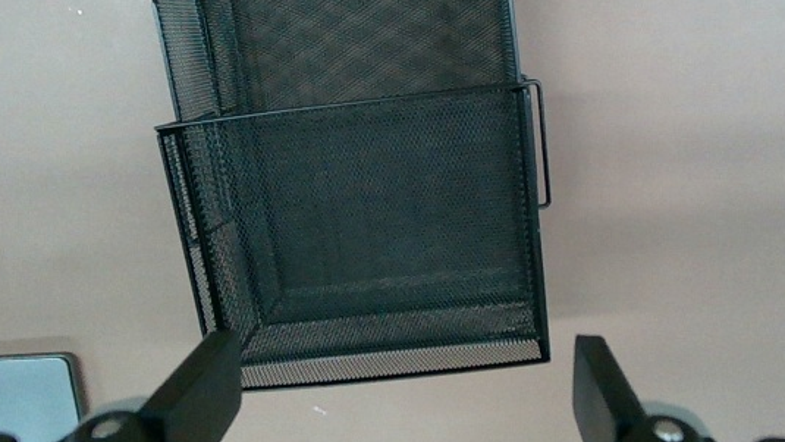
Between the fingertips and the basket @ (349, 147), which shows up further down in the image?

the fingertips

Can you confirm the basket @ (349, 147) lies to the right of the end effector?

no

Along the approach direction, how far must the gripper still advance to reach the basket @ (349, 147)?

363 mm

